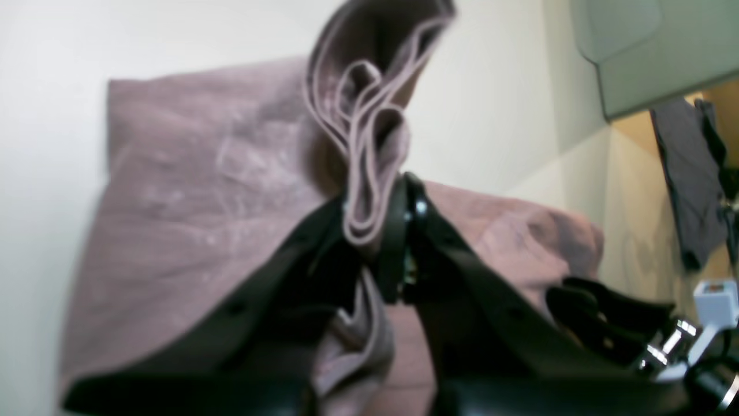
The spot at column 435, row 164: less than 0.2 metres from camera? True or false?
false
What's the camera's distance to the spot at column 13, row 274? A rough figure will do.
about 0.14 metres
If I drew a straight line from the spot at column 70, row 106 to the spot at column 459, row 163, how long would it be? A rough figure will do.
about 0.28 metres
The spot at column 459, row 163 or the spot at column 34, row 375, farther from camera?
the spot at column 459, row 163
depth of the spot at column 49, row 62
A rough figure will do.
about 0.16 metres
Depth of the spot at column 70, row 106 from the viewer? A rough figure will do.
about 0.16 metres
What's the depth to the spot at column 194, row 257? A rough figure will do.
about 0.17 metres
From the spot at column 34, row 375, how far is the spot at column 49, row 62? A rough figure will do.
about 0.15 metres
